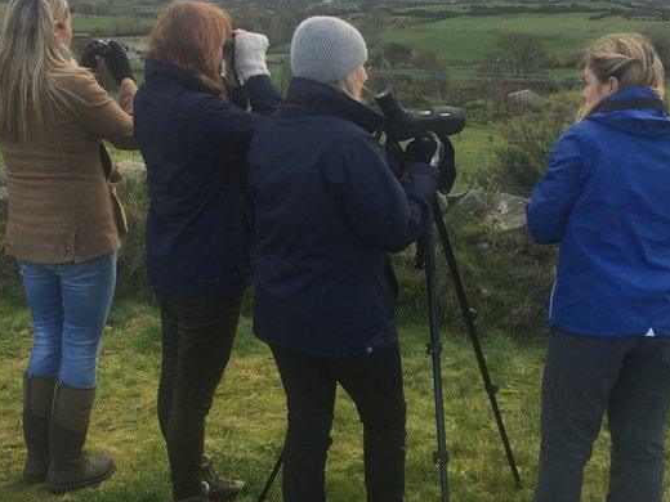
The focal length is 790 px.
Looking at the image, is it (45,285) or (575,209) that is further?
(45,285)

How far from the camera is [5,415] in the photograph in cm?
470

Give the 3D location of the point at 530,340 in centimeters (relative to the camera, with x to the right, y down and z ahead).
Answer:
(146, 67, 595)

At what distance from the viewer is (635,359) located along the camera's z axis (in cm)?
279

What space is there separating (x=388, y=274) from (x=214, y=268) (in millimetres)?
682

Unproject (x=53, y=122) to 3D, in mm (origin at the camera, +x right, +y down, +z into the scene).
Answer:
(-1149, -524, 3220)

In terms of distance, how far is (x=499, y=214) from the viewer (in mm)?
6635

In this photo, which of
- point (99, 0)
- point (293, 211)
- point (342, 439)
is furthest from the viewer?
point (99, 0)

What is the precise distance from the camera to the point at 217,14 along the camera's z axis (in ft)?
9.90

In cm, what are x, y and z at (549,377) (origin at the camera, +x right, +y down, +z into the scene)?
(78, 46, 291)

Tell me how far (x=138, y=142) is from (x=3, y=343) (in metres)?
3.28

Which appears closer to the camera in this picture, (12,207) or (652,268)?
(652,268)

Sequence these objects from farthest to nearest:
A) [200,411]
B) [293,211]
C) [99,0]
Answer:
[99,0]
[200,411]
[293,211]

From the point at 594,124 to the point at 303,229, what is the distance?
1055 millimetres

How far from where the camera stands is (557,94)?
888 cm

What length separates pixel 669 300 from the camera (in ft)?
8.84

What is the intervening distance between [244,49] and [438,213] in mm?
1005

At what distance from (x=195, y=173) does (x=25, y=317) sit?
3.85m

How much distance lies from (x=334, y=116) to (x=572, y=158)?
82cm

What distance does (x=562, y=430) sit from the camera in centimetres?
288

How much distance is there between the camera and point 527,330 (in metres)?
6.02

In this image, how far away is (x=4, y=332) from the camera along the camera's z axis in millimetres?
5951

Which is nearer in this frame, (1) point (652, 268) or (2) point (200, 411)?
(1) point (652, 268)
